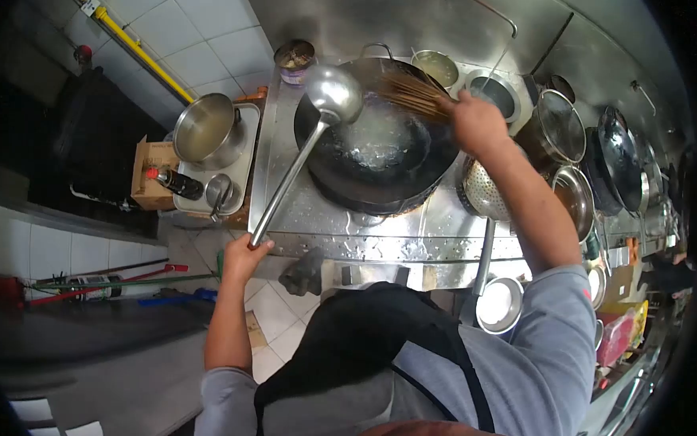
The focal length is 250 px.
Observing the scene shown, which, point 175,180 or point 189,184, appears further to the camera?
point 189,184

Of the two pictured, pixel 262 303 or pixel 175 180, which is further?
pixel 262 303

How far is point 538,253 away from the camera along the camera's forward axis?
26.8cm

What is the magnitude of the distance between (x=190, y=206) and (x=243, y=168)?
0.272 metres

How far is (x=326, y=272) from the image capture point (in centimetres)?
67.1

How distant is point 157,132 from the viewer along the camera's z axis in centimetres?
105.0

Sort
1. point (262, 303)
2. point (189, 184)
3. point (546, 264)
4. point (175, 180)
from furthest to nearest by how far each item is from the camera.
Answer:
1. point (262, 303)
2. point (189, 184)
3. point (175, 180)
4. point (546, 264)

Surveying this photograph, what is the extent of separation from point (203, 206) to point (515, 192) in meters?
0.940

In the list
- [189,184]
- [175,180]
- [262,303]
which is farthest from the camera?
[262,303]

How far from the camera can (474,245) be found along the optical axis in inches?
27.88

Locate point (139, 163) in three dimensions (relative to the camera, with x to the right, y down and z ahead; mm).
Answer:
(-874, -222, 727)

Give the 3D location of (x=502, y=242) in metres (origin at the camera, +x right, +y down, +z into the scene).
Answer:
(0.519, 0.085, 0.699)

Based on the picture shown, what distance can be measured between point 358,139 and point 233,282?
50.4 cm

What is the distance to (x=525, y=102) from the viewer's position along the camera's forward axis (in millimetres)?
714

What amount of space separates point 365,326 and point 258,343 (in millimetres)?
1377

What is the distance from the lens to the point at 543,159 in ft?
2.050

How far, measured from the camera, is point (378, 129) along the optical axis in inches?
26.92

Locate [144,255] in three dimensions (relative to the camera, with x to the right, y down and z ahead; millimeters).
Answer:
(-1391, 284, 1235)

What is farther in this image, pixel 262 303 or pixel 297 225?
pixel 262 303

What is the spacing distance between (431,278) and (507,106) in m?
0.747

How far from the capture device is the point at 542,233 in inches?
10.14

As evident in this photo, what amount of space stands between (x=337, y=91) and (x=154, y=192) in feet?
2.993

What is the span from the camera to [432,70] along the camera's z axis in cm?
68.2
